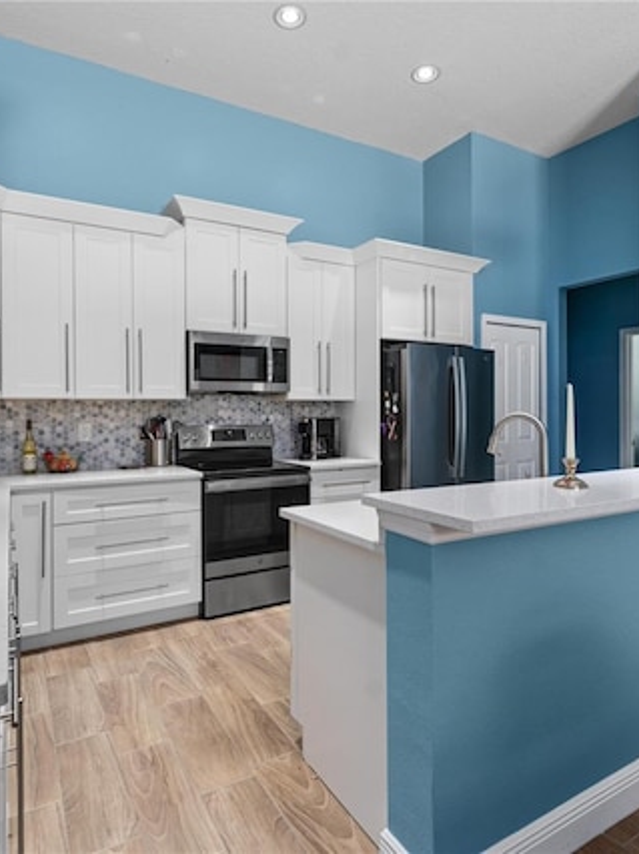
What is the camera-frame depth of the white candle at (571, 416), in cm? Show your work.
Opposite edges: (570, 383), (570, 459)
Real span across the line of sight ~ 22.9 cm
Apparent span = 459 - 383 = 76 px
Focal length ~ 550 px
Distance = focal length * real span / apparent span = 550 * 22.9 / 76 = 165.7 cm
